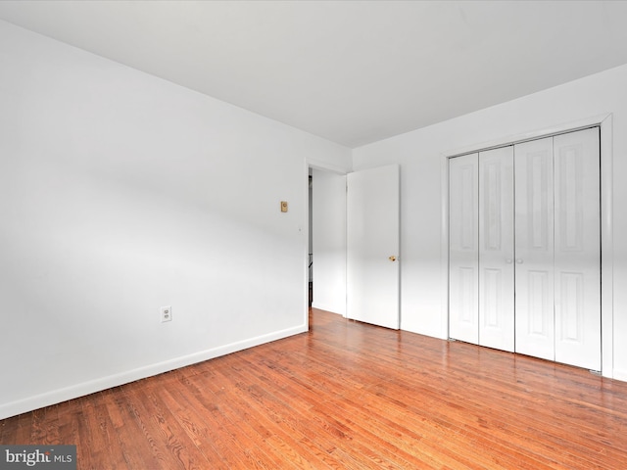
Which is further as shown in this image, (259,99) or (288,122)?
(288,122)

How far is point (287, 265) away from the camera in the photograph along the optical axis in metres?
3.56

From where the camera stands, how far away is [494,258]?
3127 millimetres

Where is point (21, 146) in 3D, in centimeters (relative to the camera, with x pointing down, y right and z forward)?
(-59, -194, 197)

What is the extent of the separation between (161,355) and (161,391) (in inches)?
14.4

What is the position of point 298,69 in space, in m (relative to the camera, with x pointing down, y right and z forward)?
(-1.36, -0.12, 2.44)

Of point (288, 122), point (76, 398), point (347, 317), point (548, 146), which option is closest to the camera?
point (76, 398)

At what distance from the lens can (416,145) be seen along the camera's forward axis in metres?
3.73

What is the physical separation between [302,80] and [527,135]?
7.22 feet

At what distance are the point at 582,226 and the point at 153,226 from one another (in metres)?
3.73

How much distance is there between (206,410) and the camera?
6.59 ft

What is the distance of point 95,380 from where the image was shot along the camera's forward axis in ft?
7.27

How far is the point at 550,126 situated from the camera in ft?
8.95

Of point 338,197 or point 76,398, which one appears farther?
point 338,197

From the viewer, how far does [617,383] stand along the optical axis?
236 centimetres

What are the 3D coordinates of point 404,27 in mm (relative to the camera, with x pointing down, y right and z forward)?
(-1371, 600, 1963)

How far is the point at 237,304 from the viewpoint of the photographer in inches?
121

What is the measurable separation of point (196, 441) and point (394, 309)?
2.73 m

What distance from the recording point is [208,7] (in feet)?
5.86

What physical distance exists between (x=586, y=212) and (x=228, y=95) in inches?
135

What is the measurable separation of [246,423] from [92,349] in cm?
131

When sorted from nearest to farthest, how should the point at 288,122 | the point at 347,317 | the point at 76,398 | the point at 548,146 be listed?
the point at 76,398 < the point at 548,146 < the point at 288,122 < the point at 347,317

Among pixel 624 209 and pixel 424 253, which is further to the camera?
pixel 424 253
